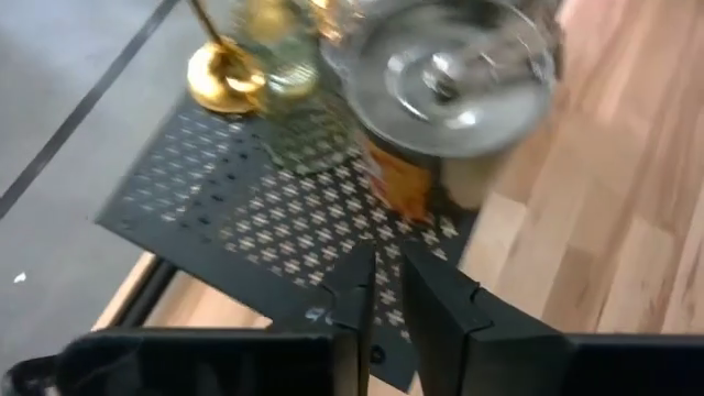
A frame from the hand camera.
The distance between the camera and the surface at (58, 323) comes out to 115.0 cm.
The surface at (173, 20) has a depth from the camera of 158.8 cm.
The surface at (415, 194) lies at roughly 16.5 cm from the camera.
From where the picture was taken, the surface at (352, 273) is about 8.1 cm away.
Depth-wise, of the surface at (490, 311) and the surface at (331, 131), the nearer is the surface at (490, 311).
From the surface at (58, 323) to the surface at (490, 311) it is 151.7 cm.
The surface at (430, 22) lies at roughly 13.9 cm from the camera.
